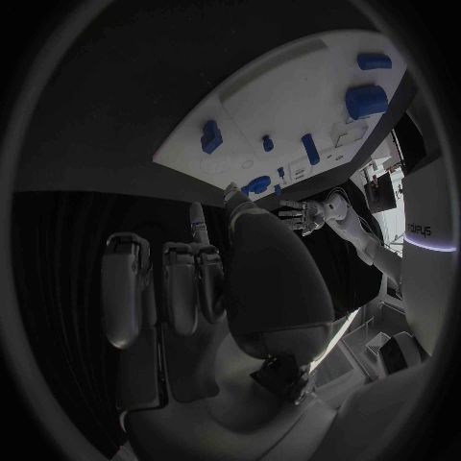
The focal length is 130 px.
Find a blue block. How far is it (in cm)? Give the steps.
Position in the image: (211, 139)
Opposite edges: (209, 121), (213, 151)
Span in pixels = √((213 − 209)² + (151 − 121)²) = 30 px
True span ≈ 3.0 cm
Distance from the camera = focal length × true span ÷ span in pixels = 130 × 3.0 ÷ 30 = 13.0 cm
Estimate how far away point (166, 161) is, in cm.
17.0
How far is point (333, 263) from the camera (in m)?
0.949
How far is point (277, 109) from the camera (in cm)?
11.2
